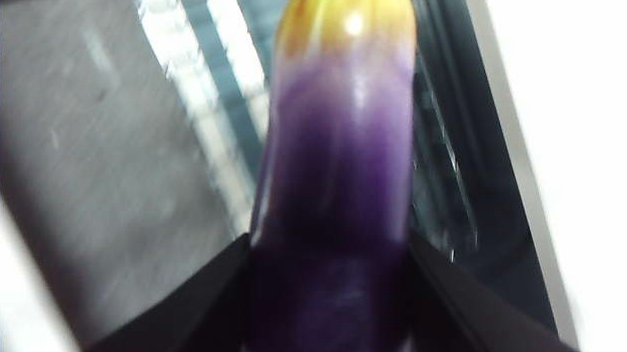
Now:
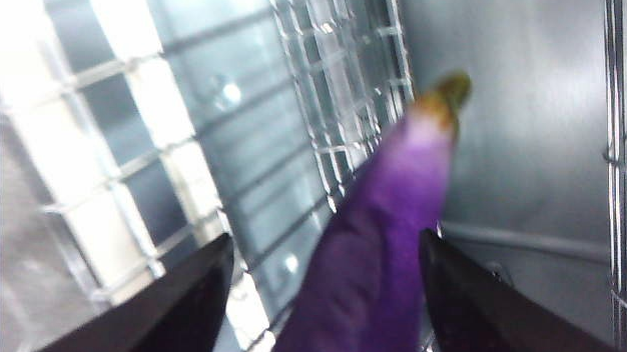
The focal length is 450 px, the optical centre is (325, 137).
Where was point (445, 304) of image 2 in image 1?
on the gripper
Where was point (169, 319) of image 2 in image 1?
on the gripper
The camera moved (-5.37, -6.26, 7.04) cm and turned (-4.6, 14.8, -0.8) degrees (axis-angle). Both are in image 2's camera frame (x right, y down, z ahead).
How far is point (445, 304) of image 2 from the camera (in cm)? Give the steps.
Same point in image 1: it moves with the camera, so can't triangulate
Estimated depth ≈ 10.0 cm
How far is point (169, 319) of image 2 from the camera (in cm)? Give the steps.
Same point in image 1: it moves with the camera, so can't triangulate
Estimated depth ≈ 8.3 cm
